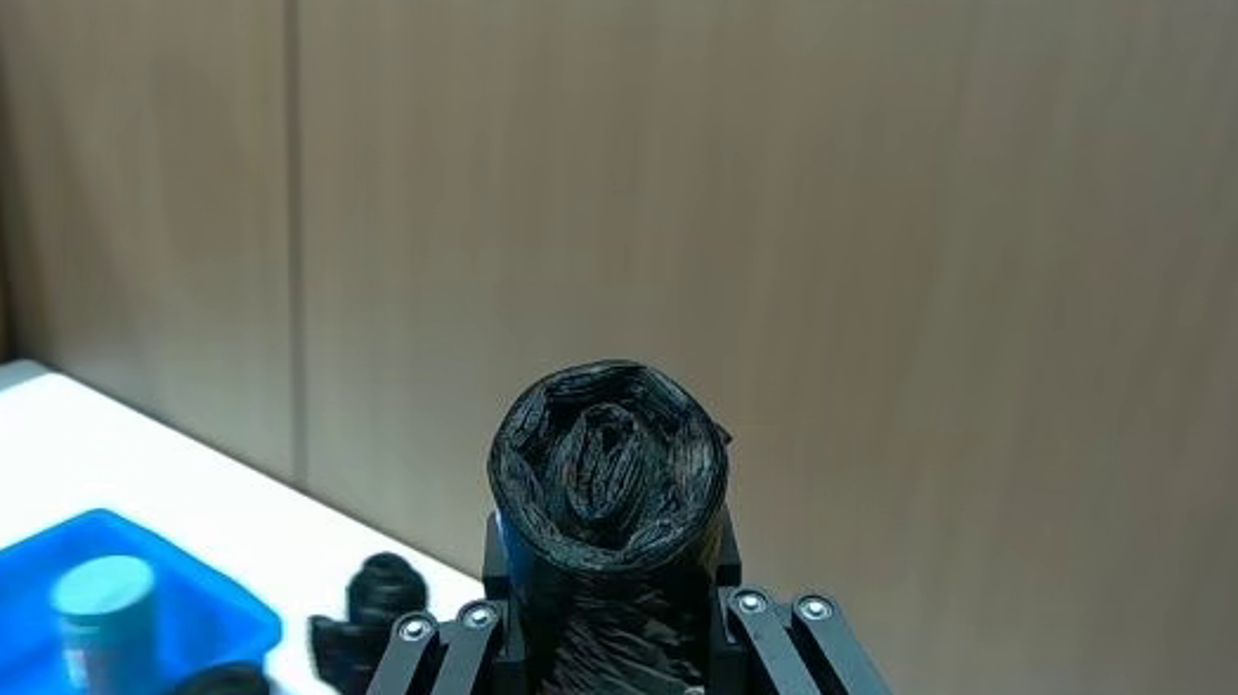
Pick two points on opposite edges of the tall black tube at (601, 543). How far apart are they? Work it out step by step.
Physical size ≈ 3.0 cm
Opposite edges: (506, 551), (720, 535)
Size in the image = √((720 - 506)² + (551 - 535)²) = 215 px
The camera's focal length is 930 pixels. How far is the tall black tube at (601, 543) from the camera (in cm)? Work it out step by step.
Distance from the camera = focal length × physical size / size in the image = 930 × 3.0 / 215 = 13.0 cm
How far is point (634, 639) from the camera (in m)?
0.127
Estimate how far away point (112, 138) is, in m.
0.762
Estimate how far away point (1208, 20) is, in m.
0.358
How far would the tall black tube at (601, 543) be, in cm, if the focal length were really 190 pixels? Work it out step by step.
Distance from the camera = focal length × physical size / size in the image = 190 × 3.0 / 215 = 2.7 cm
